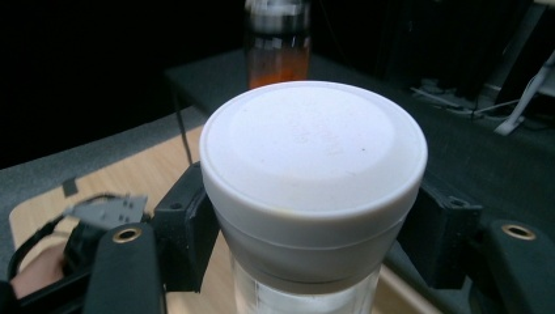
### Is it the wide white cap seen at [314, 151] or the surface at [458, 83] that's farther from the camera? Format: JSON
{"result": "surface at [458, 83]"}

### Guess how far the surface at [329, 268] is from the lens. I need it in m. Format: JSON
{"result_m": 0.066}

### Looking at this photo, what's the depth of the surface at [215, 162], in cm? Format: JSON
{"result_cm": 6.6}

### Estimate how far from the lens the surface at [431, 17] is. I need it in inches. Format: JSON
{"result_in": 73.4}

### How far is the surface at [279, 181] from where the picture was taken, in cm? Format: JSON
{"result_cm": 6.2}

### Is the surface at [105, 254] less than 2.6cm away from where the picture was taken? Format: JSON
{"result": false}

